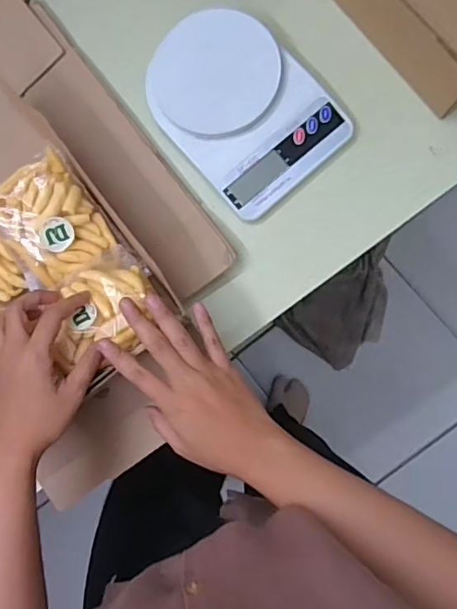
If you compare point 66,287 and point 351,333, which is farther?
point 351,333

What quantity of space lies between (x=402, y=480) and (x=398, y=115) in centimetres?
95.6

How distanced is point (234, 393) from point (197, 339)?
0.164 ft

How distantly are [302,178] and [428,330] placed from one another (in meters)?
0.889

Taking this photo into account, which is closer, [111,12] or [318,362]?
[111,12]

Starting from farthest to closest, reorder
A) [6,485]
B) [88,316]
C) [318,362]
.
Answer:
[318,362] → [88,316] → [6,485]

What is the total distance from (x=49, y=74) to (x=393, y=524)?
0.482 m

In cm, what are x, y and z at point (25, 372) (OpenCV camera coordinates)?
(-15.3, 5.1, 37.8)

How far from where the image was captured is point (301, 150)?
0.483 meters

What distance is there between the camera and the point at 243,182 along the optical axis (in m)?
0.479

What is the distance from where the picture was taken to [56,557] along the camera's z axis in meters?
0.564

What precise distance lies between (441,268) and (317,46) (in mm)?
908

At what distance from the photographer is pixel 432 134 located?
49.7cm

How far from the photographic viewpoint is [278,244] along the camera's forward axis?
1.628 feet

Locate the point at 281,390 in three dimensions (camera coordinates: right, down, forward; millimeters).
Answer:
(114, 198, 1238)

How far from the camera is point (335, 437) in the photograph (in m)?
1.248

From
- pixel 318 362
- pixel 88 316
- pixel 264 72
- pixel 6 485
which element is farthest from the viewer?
pixel 318 362

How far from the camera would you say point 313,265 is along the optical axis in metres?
0.499

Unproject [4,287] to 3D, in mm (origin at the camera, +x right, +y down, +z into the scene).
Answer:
(-201, -15, 445)

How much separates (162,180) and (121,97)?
0.096 m

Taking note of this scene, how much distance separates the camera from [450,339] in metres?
1.268

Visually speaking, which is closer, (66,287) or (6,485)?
(6,485)

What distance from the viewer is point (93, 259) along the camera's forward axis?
442 millimetres
